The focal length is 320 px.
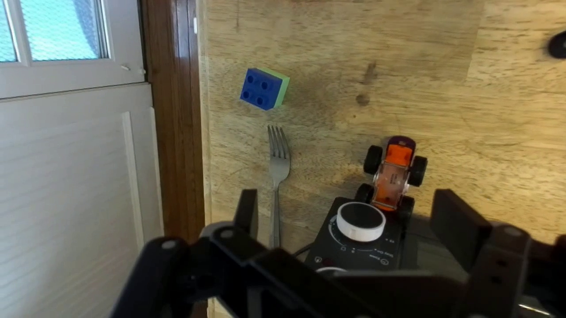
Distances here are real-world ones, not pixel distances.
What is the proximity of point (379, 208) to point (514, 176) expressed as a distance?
0.406ft

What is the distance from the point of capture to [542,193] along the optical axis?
29.2 cm

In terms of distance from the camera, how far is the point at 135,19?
1479 millimetres

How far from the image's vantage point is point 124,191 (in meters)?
1.58

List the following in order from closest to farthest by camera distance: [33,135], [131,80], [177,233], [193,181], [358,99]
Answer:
[358,99]
[33,135]
[131,80]
[193,181]
[177,233]

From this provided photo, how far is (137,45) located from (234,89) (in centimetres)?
136.7

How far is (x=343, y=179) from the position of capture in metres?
0.36

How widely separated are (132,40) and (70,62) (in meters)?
0.32

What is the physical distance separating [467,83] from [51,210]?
148.6 centimetres

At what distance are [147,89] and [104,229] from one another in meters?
0.70

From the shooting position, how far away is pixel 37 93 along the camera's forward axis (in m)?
1.15

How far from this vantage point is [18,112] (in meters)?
1.10

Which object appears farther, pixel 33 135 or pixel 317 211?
pixel 33 135

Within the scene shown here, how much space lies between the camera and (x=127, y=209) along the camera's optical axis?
1623 mm

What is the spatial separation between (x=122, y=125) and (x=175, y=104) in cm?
25.9

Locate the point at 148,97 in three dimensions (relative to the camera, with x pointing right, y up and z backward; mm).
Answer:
(-675, 316, -1605)

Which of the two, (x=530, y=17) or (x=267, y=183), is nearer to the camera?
(x=530, y=17)

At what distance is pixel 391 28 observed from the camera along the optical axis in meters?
0.30

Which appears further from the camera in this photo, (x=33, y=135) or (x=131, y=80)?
(x=131, y=80)

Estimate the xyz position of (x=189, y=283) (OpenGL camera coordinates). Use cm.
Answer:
(-3.3, -4.2, -11.1)

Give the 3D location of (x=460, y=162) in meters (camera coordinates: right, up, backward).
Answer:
(0.168, -0.002, -0.310)

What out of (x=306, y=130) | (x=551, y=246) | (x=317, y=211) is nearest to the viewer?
(x=551, y=246)

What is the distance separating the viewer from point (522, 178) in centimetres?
29.5
